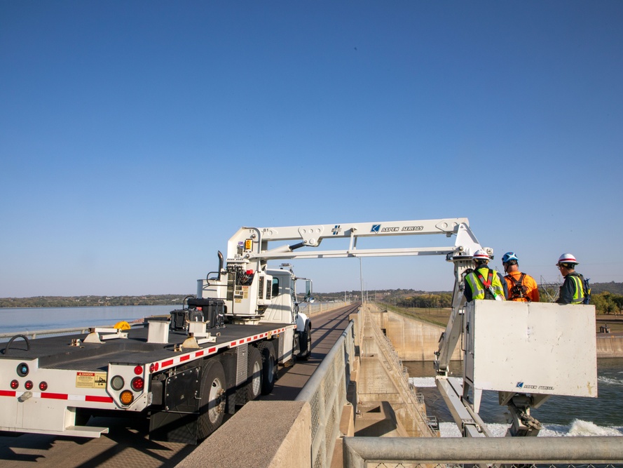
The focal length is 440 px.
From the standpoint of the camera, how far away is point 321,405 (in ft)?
13.0

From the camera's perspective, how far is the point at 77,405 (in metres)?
4.77

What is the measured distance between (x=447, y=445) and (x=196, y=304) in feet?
25.4

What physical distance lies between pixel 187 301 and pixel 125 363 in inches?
186

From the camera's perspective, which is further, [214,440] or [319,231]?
[319,231]

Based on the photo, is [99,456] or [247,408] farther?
[99,456]

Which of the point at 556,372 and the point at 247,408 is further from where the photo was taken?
the point at 556,372

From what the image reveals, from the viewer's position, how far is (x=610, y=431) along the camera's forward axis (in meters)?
25.3

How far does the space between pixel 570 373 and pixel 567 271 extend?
1.52m

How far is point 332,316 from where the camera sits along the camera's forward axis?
47.6m

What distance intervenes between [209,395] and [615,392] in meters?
42.3

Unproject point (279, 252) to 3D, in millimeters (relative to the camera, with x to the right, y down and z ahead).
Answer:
(-879, 509, 12088)

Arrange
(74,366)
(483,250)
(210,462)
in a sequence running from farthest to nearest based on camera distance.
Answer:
1. (483,250)
2. (74,366)
3. (210,462)

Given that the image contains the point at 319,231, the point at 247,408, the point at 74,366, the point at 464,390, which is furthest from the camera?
the point at 319,231

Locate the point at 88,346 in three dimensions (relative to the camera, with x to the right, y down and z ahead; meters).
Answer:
(-3.01, 1.53, 6.03)

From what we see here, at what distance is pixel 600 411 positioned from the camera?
30032 mm

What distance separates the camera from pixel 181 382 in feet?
18.5

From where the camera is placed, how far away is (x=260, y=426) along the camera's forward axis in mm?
2644

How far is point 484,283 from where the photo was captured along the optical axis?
6240mm

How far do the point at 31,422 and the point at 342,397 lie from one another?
4159 millimetres

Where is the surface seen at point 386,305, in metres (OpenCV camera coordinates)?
(13.53, 12.95, 79.05)

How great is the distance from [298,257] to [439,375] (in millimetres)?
4811

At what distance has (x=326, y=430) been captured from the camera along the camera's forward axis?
4.48m
